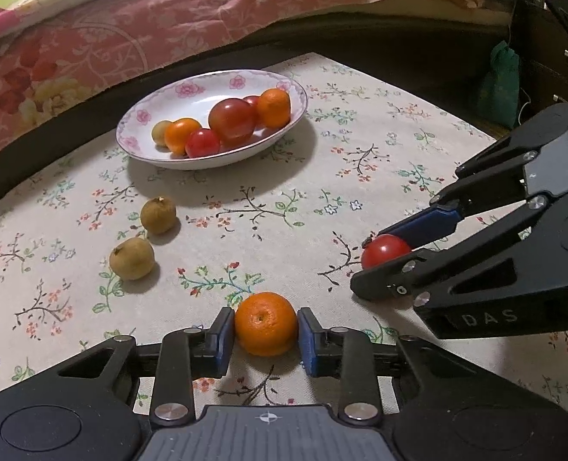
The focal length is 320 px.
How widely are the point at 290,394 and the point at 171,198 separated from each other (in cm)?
16.6

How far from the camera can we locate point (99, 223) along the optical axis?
0.219 m

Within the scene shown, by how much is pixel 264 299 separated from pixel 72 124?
294mm

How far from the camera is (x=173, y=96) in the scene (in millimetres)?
312

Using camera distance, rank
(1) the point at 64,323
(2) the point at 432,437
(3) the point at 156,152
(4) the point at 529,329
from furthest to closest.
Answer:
(3) the point at 156,152 → (1) the point at 64,323 → (4) the point at 529,329 → (2) the point at 432,437

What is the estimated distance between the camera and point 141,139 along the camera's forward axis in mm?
268

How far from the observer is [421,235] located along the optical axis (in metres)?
0.164

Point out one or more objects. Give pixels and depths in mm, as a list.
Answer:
- mandarin [266,323]: 133 mm

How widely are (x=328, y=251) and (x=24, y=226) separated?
0.263m

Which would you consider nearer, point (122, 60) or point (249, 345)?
point (249, 345)

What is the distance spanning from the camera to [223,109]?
0.239m

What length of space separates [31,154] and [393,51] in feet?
2.017

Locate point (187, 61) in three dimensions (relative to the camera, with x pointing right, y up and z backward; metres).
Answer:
(-0.108, 0.194, -0.319)

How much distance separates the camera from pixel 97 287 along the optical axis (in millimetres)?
179

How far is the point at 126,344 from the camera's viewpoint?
0.276 feet

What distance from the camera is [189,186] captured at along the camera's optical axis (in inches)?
9.53

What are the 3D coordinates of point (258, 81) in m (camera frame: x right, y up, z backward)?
(-0.026, 0.159, -0.316)

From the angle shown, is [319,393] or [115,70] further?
[115,70]
